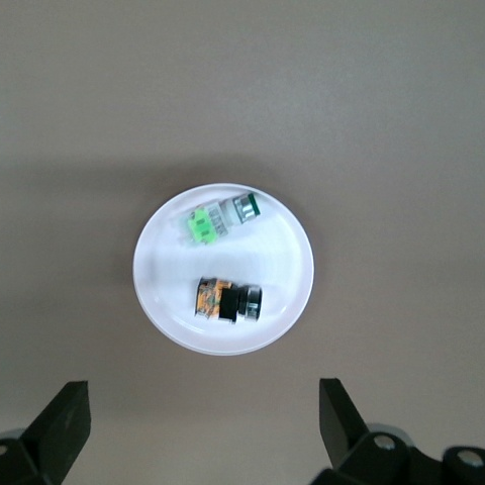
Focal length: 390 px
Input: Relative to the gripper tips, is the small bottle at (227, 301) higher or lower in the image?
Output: higher
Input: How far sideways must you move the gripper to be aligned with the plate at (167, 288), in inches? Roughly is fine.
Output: left 2 in
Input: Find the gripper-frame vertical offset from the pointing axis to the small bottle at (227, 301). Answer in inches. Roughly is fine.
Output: down 1 in
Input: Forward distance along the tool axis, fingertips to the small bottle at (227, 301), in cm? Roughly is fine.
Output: about 23 cm
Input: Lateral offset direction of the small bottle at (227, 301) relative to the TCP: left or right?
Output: right
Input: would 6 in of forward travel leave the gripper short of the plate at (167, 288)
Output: yes
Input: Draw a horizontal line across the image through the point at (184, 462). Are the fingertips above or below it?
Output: above
